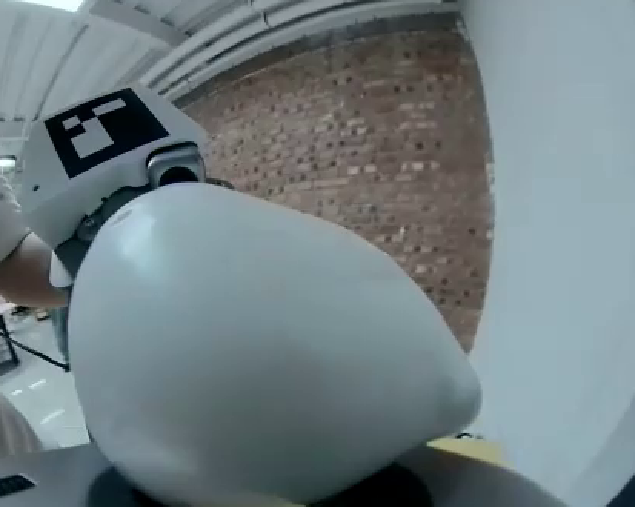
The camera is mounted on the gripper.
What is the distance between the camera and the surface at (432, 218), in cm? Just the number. 140.6
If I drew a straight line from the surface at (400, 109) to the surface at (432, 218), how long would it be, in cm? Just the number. 68.1
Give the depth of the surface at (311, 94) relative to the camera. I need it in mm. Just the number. 1516
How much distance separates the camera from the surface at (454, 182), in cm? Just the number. 134.4
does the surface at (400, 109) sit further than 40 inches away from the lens yes
